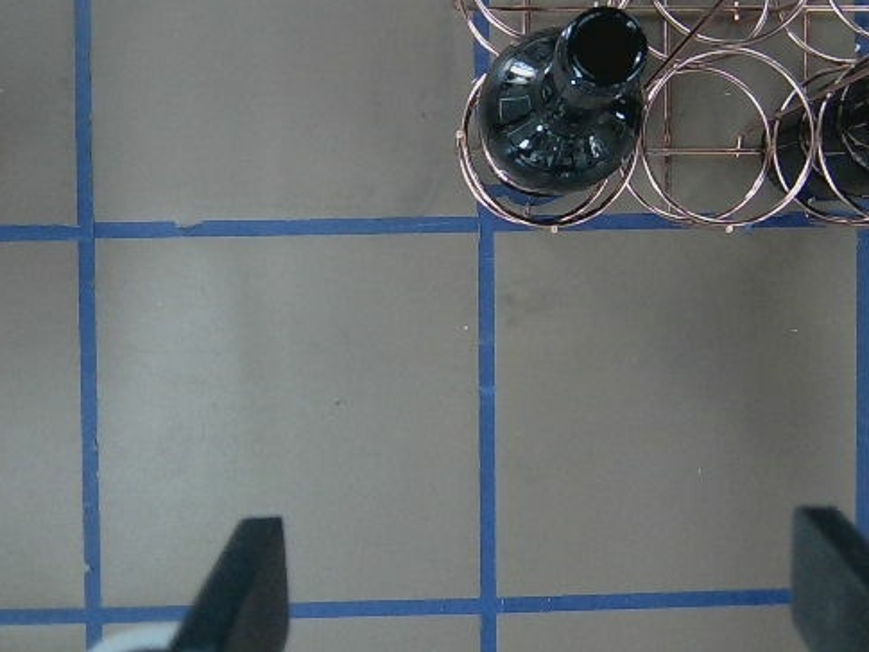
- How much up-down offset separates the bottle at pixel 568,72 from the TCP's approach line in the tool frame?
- 9.7 centimetres up
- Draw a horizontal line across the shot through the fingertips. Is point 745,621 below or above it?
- Below
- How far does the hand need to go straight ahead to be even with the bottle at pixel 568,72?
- 11.2 centimetres
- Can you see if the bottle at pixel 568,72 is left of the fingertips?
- No
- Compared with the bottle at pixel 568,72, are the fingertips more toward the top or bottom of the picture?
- Bottom
